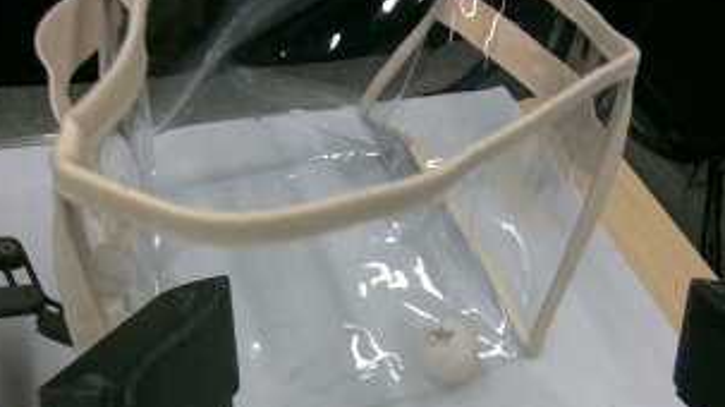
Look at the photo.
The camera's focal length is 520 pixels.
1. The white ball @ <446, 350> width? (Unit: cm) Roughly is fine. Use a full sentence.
The real width of the white ball @ <446, 350> is roughly 4 cm.
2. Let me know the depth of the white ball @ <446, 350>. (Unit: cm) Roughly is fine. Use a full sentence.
The range from the camera to the white ball @ <446, 350> is 32 cm.
